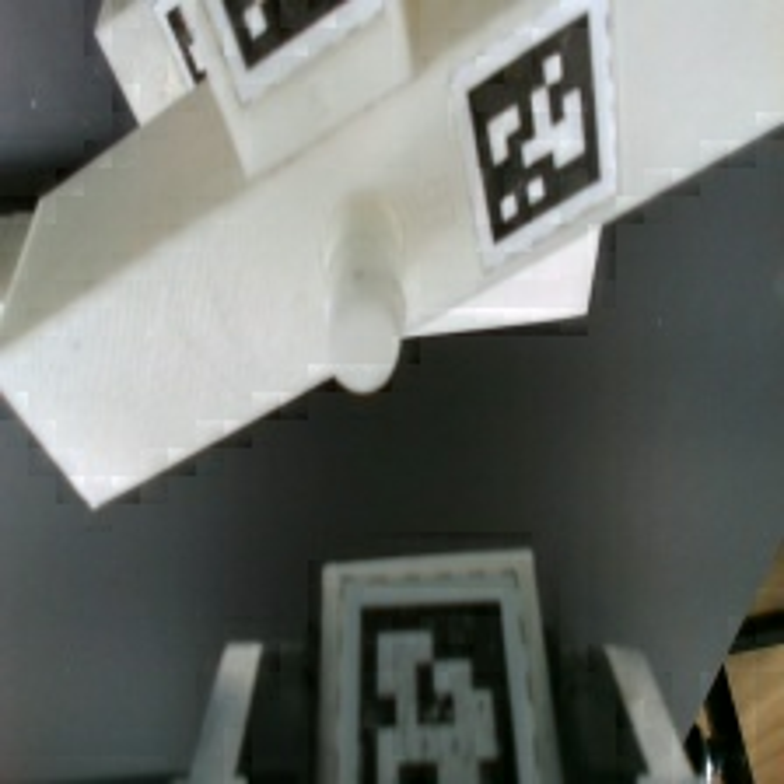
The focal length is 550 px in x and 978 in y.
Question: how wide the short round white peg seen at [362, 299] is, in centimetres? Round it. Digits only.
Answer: 1

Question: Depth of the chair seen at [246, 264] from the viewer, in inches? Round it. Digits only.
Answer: 4

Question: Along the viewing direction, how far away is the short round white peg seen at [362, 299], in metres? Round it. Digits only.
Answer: 0.09

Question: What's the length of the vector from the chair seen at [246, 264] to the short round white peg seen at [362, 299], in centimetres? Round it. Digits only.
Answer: 3

